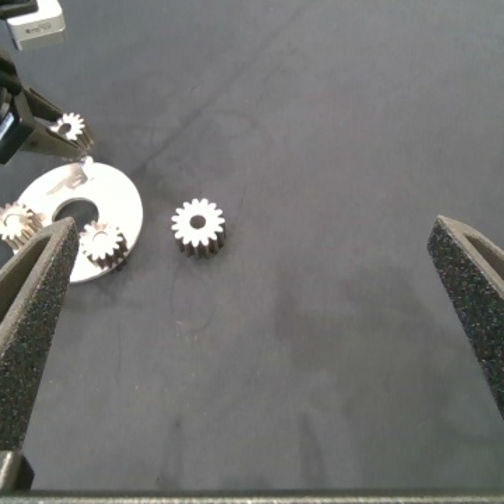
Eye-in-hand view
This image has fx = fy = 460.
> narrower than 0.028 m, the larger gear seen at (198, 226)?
no
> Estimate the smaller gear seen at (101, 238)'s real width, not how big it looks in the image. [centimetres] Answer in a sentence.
The width of the smaller gear seen at (101, 238) is 5.0 cm.
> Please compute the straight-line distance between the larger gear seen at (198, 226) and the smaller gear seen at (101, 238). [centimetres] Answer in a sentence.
The real-world distance between the larger gear seen at (198, 226) and the smaller gear seen at (101, 238) is approximately 9.4 cm.
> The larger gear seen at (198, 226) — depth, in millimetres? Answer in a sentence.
The larger gear seen at (198, 226) lies at roughly 441 mm from the camera.
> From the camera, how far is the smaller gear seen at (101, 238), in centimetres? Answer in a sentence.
The smaller gear seen at (101, 238) appears at a camera distance of 44.1 cm.
